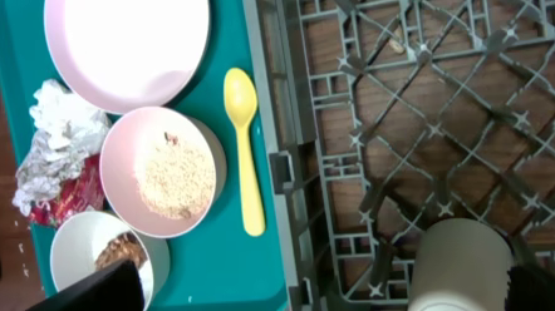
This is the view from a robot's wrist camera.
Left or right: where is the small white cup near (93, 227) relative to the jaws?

left

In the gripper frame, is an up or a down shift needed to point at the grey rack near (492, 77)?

down

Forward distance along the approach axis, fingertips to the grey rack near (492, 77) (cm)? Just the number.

24.7

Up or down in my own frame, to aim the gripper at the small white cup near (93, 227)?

down

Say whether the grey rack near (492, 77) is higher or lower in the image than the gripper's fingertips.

higher

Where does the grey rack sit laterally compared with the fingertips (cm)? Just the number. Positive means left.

-13.5

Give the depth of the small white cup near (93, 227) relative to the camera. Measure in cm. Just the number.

41.5

